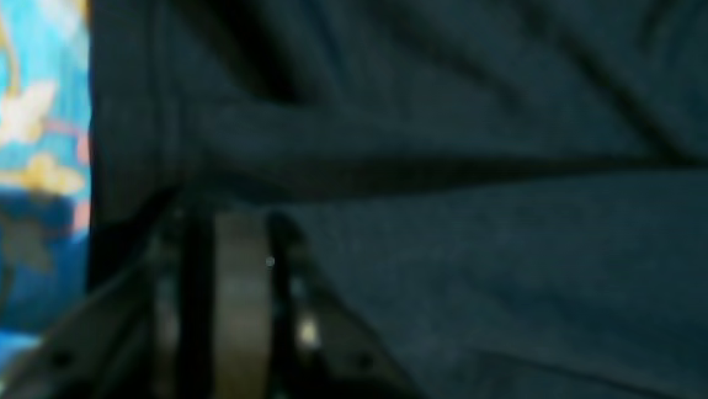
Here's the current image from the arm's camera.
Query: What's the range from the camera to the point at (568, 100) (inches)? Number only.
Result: 8.1
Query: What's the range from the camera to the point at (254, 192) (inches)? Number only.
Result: 7.1
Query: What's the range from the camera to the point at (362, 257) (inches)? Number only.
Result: 7.6
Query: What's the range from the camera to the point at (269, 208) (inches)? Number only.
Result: 7.2
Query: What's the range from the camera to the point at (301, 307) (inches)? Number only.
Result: 3.7
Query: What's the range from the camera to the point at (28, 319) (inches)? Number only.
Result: 6.5
